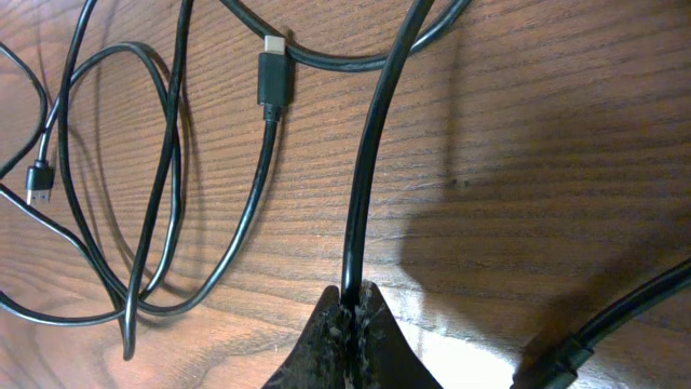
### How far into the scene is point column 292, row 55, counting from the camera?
14.1 centimetres

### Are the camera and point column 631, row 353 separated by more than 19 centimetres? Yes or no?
No

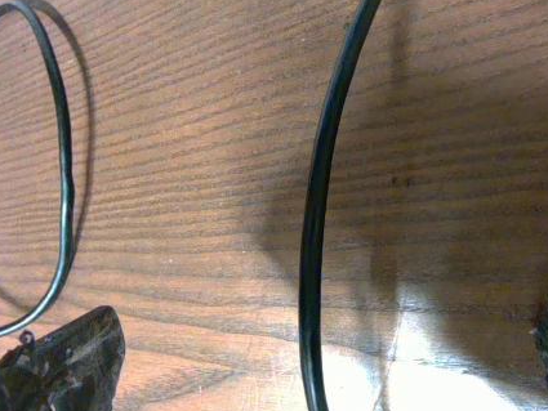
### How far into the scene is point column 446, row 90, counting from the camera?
10.1 centimetres

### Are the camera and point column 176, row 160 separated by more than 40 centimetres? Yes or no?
No

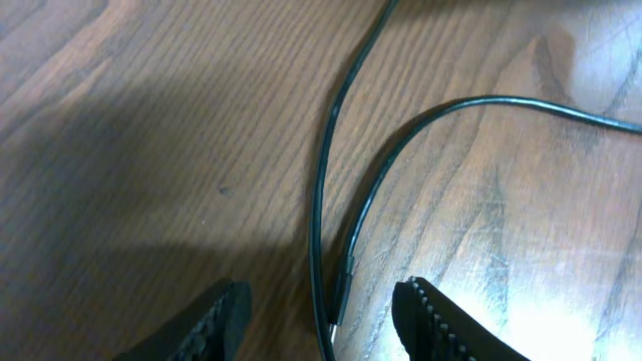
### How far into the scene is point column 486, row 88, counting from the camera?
15.8 centimetres

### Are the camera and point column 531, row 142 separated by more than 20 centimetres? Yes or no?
No

